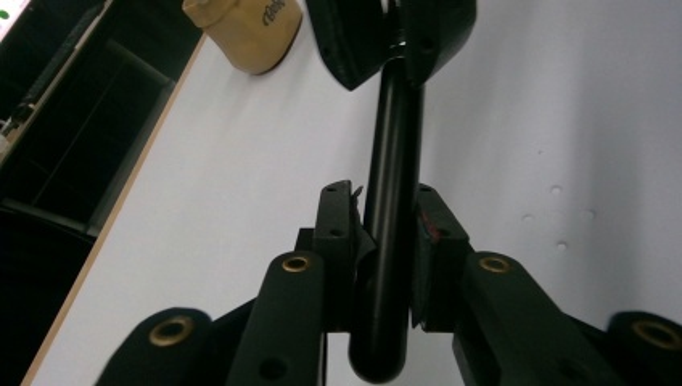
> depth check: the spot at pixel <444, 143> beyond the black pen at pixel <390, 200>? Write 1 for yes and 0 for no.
1
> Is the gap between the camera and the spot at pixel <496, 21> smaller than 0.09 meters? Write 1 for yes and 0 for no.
0
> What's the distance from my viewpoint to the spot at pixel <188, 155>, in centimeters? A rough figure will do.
About 36 centimeters.
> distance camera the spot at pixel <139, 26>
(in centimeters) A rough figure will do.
156 centimeters.
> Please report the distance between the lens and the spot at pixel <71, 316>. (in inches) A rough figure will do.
The depth is 14 inches.
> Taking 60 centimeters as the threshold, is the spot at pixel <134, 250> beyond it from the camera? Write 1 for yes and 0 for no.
0
